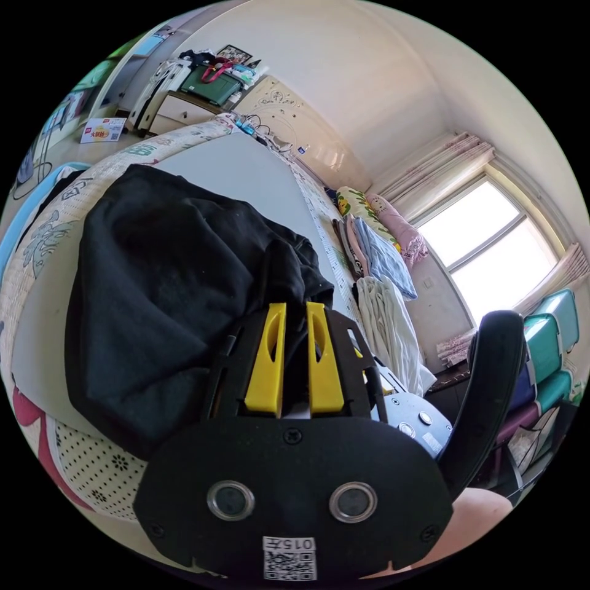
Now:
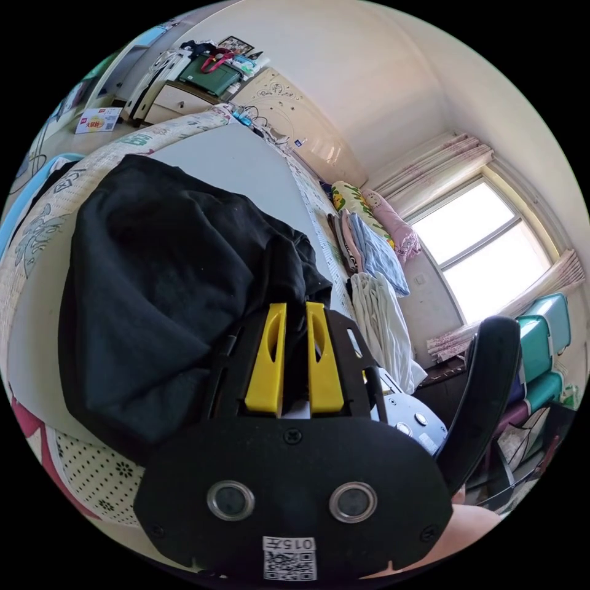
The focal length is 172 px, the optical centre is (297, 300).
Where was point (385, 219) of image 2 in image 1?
[390, 223]
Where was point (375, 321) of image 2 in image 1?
[381, 325]
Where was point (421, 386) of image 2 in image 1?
[430, 391]
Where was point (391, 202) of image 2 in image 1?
[396, 206]
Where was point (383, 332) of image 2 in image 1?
[390, 336]
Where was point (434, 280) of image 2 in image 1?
[442, 283]
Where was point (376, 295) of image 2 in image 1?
[382, 299]
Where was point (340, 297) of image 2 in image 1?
[346, 302]
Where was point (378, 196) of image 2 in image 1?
[382, 200]
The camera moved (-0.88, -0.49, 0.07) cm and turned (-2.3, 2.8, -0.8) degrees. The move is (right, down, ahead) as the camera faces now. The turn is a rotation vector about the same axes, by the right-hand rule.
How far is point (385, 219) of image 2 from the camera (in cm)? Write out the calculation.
In image 1: (390, 223)
Lens distortion: too large to triangulate
Depth ≈ 152.5 cm
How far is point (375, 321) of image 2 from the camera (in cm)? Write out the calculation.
In image 1: (381, 325)
Lens distortion: too large to triangulate
Depth ≈ 52.1 cm
